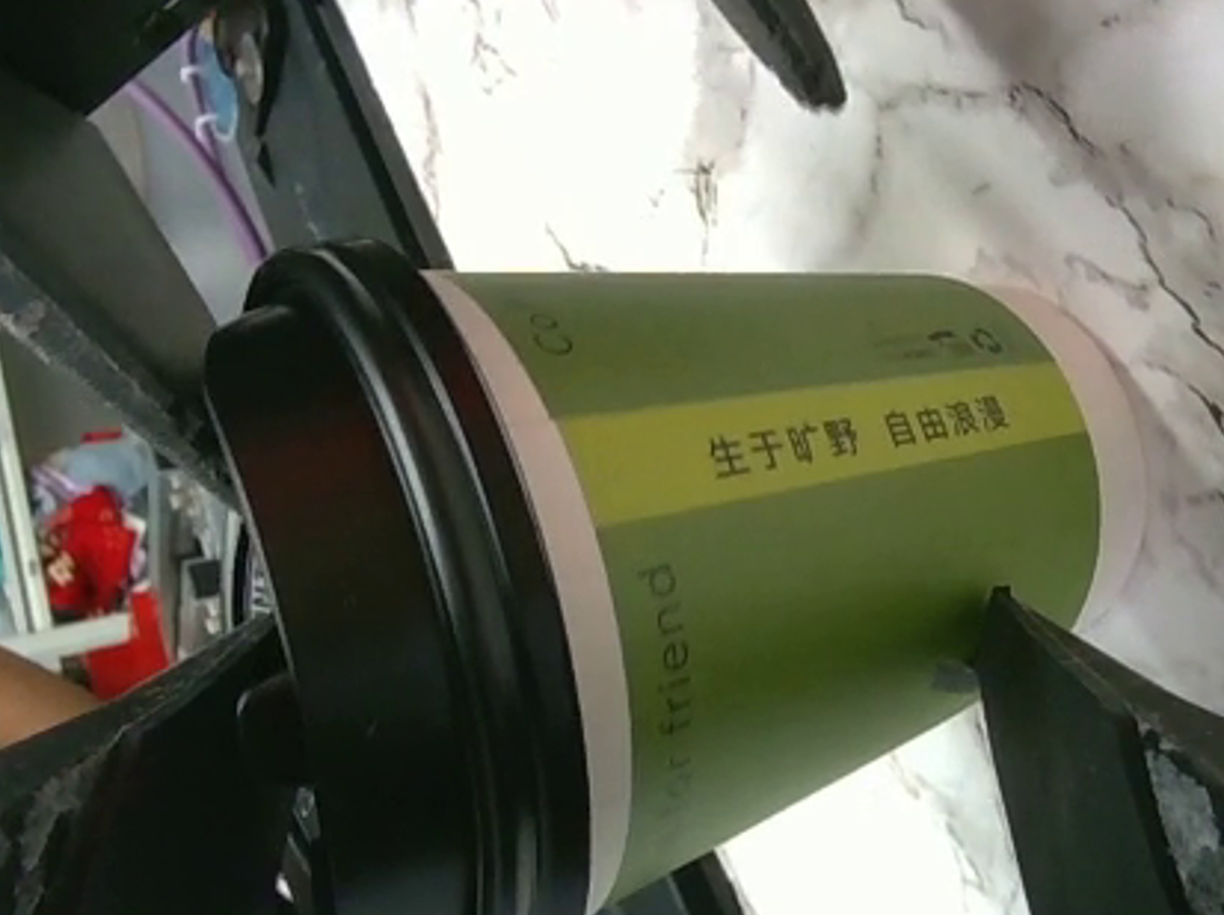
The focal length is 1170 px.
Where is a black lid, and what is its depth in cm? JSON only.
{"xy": [371, 457], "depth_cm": 10.9}
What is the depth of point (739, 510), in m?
0.12
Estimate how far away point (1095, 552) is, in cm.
16.2
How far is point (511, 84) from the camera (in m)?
0.32
